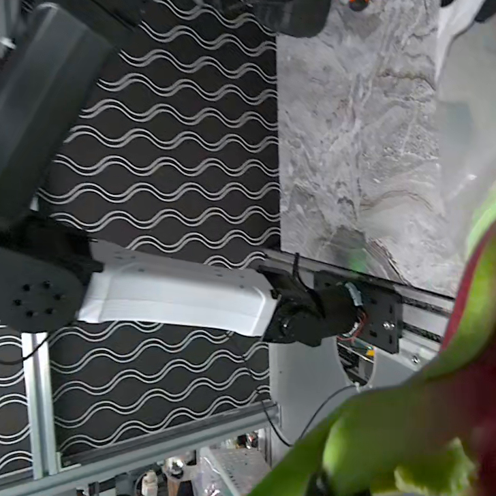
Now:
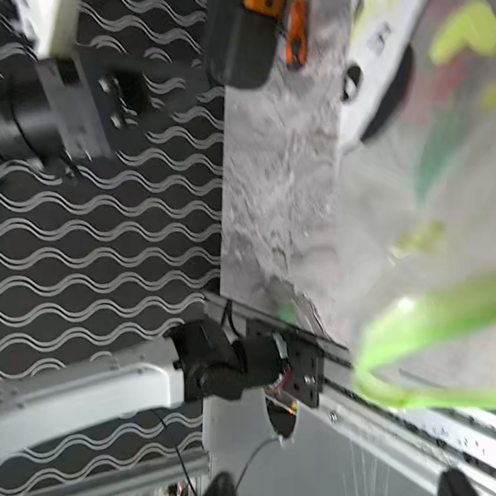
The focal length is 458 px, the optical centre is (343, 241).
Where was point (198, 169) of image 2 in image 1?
[252, 127]
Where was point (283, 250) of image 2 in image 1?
[350, 199]
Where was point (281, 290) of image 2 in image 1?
[350, 240]
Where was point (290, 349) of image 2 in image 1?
[365, 296]
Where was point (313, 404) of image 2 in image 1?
[393, 349]
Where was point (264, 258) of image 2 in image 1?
[329, 210]
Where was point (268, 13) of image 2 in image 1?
out of view
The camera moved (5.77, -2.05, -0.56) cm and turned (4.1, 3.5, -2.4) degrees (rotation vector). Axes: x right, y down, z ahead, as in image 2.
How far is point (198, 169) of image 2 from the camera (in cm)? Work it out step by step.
Same point in image 1: (252, 127)
Lens distortion: small, but non-square pixels can throw off triangulation
Estimated depth ≈ 86.2 cm
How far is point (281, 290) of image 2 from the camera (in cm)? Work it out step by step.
Same point in image 1: (350, 240)
Lens distortion: small
Without the rotation = (350, 240) rotated by (-4.1, -3.5, 2.4) degrees = (321, 273)
Shift in x = 321 - 281 = 40 px
Pixels from centre = 321 - 343 = -22 px
Depth = (focal length × move right - pixels from centre × move ahead) / shift = (458 × 5.77 - (-22) × (-0.56)) / 40 = (2642.66 - 12.32) / 40 = 2630.34 / 40 = 65.8 cm
